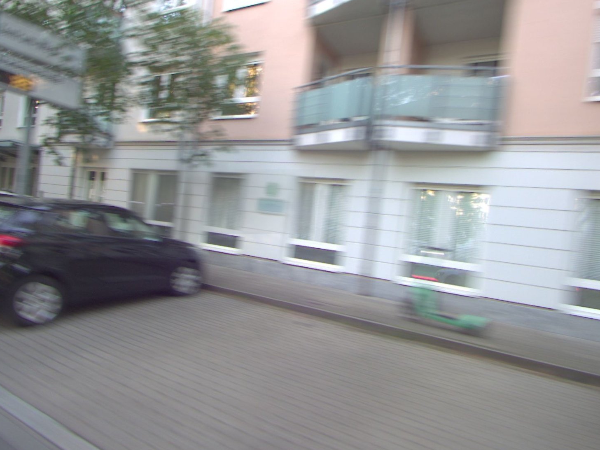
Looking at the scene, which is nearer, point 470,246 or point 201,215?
point 470,246

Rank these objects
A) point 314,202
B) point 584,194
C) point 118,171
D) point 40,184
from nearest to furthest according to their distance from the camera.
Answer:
point 584,194
point 314,202
point 118,171
point 40,184

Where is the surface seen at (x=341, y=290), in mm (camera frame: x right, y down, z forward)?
(898, 1364, 8781)

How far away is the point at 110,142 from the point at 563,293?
1281 cm

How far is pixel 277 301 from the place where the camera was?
692cm

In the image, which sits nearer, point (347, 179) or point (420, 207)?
point (420, 207)

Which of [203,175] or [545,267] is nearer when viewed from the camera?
[545,267]

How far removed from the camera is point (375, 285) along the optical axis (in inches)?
333

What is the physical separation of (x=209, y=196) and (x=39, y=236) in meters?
6.60

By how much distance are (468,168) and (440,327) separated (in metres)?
3.19

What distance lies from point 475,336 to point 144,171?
1047 centimetres

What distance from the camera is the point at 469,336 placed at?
5.80 m

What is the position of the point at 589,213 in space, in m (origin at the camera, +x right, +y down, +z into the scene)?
(4.89, -0.19, 7.01)

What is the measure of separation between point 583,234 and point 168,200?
32.3ft

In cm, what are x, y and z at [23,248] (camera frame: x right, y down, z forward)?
(-307, 25, 442)

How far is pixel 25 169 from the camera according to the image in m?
18.5

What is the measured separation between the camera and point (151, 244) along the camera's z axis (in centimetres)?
621

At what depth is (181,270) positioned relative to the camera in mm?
6772

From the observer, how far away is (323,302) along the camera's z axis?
7.22 meters

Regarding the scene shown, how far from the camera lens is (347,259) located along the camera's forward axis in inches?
349

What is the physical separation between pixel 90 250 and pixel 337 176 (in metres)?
5.45

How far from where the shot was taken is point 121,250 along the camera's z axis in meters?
5.56

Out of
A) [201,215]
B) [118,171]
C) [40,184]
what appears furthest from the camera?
[40,184]
